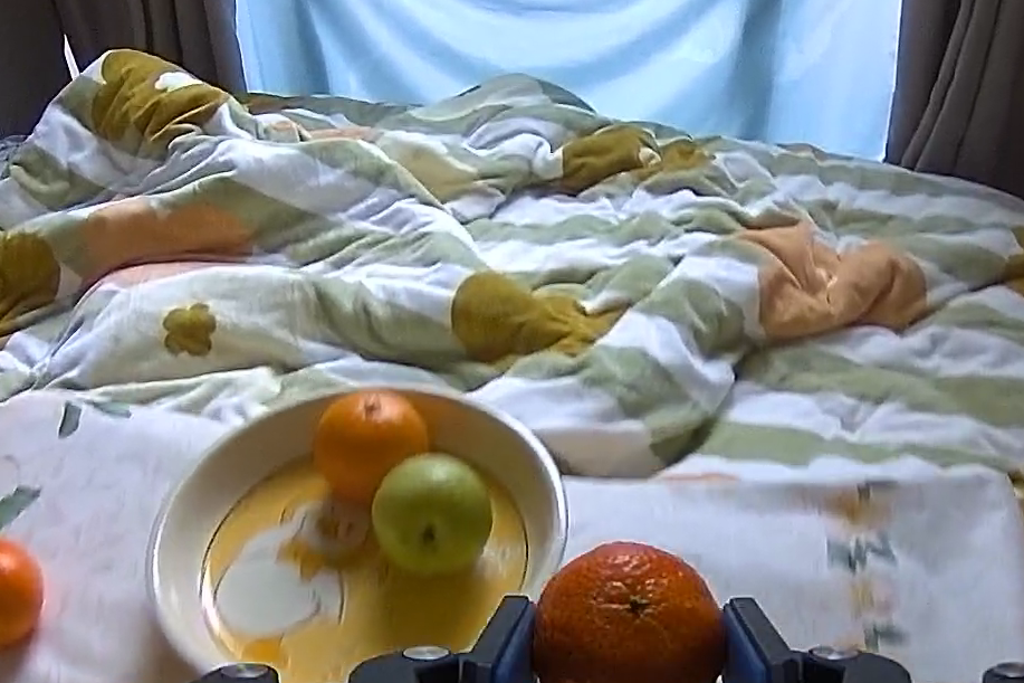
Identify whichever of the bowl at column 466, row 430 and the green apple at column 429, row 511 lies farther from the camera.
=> The bowl is the farther one.
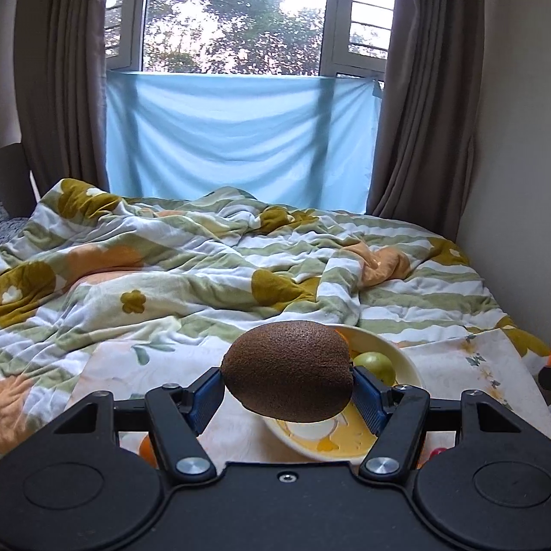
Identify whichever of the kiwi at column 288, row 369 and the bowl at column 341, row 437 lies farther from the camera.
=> The bowl is the farther one.
